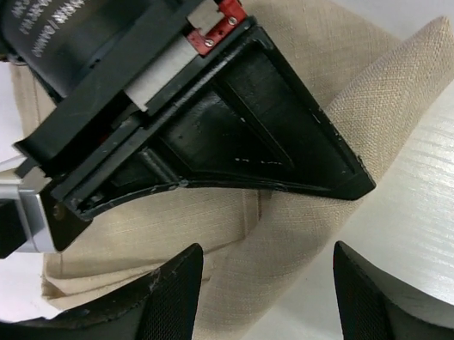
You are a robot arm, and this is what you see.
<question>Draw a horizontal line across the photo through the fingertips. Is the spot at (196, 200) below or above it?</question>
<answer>Above</answer>
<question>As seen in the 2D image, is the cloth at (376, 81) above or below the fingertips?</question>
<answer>Above</answer>
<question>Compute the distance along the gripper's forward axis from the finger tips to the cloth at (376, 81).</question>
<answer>5.1 cm</answer>
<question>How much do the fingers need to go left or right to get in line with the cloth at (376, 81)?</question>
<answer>Right: 4.8 cm</answer>
